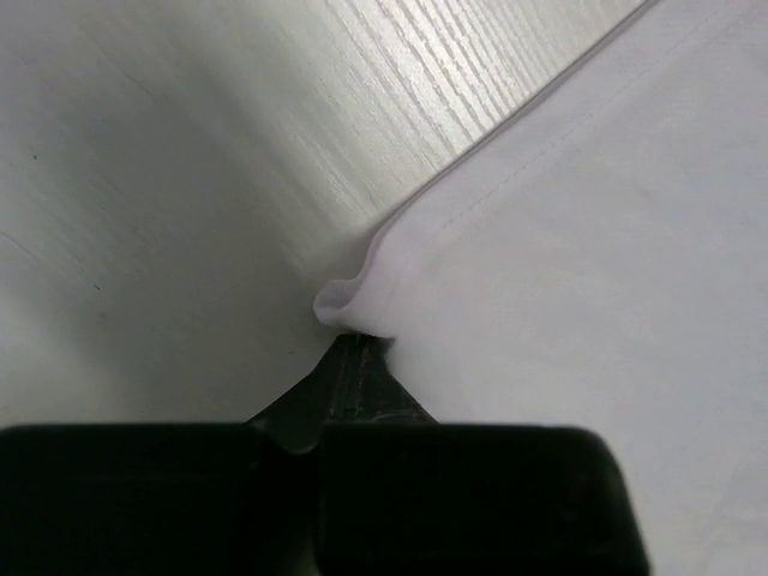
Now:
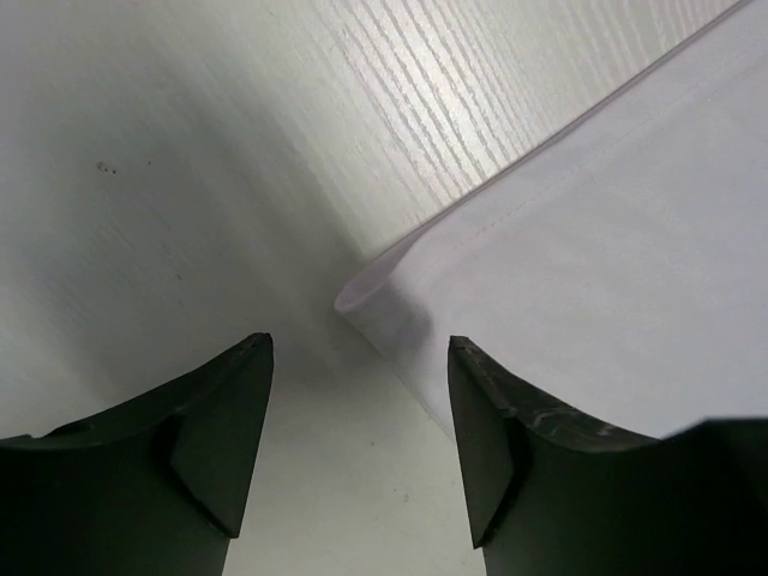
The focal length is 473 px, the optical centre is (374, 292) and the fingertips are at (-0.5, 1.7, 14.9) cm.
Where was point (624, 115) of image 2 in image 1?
[614, 69]
